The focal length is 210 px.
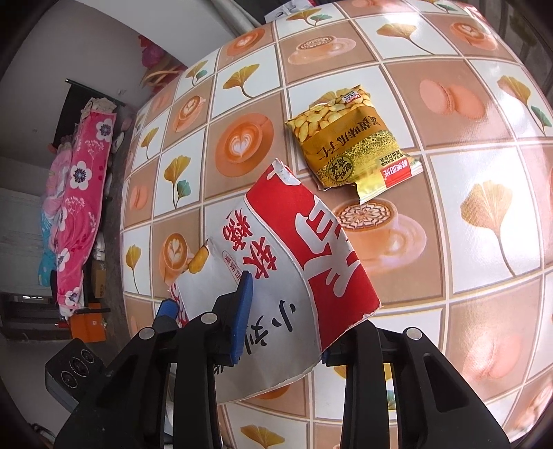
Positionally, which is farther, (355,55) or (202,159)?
(202,159)

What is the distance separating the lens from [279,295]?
4.00 inches

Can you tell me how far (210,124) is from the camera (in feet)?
0.83

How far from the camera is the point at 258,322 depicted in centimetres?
10.5

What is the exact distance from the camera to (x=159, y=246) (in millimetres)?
262

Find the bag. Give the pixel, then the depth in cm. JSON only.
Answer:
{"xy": [283, 262], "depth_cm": 10.3}

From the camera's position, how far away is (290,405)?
157mm

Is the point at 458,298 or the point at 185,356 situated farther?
the point at 458,298

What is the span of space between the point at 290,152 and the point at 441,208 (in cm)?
14.3

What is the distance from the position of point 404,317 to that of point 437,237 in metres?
0.07

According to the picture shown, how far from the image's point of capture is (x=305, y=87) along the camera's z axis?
0.20 m

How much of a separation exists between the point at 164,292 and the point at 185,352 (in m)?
0.23

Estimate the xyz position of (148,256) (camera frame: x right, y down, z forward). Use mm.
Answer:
(-205, 44, 273)

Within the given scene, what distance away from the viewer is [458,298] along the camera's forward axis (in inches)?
4.56

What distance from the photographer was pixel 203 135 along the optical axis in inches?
10.02

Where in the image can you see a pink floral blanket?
(80, 204)

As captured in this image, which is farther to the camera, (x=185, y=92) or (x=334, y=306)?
(x=185, y=92)

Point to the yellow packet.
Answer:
(352,141)

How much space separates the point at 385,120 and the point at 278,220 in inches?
5.49

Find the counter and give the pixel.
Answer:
(484, 193)

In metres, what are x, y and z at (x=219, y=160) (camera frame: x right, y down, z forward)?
(-0.075, -0.079, 0.233)
